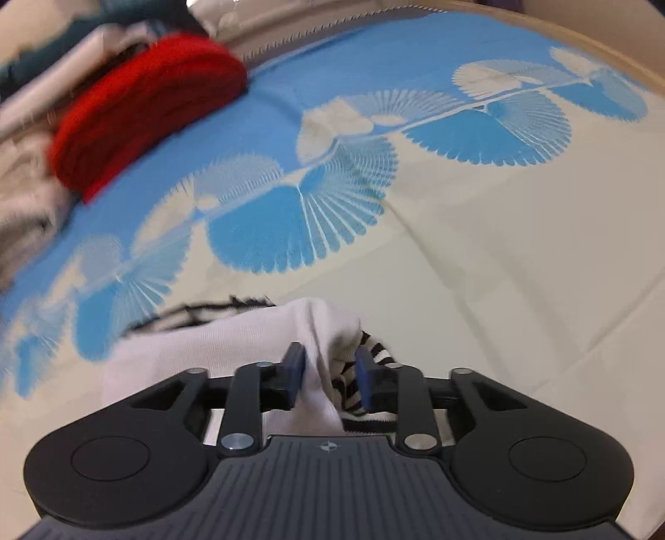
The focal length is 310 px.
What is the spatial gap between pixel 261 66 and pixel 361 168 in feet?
2.43

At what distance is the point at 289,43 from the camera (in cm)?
89.5

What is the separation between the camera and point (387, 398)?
0.280ft

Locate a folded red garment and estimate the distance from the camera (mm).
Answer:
(145,108), 563 mm

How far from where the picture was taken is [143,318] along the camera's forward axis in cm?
33.6

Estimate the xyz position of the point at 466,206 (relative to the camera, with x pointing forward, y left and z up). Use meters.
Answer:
(0.270, -0.129, 0.069)

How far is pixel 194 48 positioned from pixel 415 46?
1.751 feet

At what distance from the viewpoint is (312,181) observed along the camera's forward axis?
366mm

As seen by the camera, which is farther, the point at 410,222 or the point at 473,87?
the point at 473,87

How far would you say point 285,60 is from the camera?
0.74 m

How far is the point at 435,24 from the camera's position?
0.66 metres

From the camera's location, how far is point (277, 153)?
43.6cm

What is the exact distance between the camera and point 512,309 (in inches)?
7.99

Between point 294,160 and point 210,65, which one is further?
point 210,65

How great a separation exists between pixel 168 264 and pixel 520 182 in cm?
43.2

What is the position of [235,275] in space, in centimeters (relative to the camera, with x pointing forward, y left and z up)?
(31.8, 9.8, 0.4)

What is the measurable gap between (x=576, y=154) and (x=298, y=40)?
104.0 centimetres

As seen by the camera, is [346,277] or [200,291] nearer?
[346,277]
